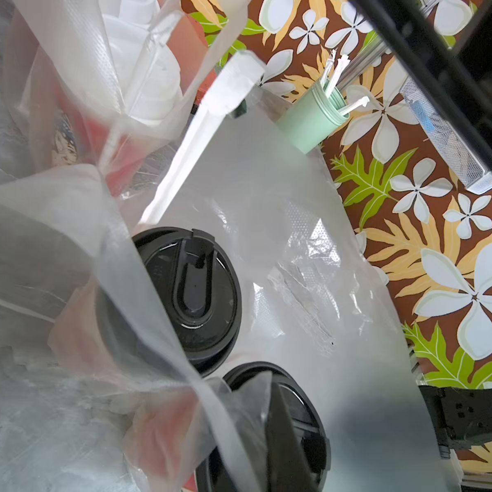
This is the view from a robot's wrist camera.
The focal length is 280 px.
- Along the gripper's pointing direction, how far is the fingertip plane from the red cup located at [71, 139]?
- Measured along the approach axis, the fingertips are short of the red cup located at [71, 139] by 16.0 cm.
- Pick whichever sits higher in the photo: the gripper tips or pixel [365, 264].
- In the photo, pixel [365, 264] appears higher than the gripper tips.
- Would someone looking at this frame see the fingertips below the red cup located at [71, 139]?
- Yes.
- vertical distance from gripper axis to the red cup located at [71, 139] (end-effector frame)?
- The gripper's vertical error to the red cup located at [71, 139], expressed in its own frame, is 5.9 cm up.
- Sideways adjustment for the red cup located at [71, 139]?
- I need to move sideways to line up with the red cup located at [71, 139], and the move is 14.7 cm to the left.
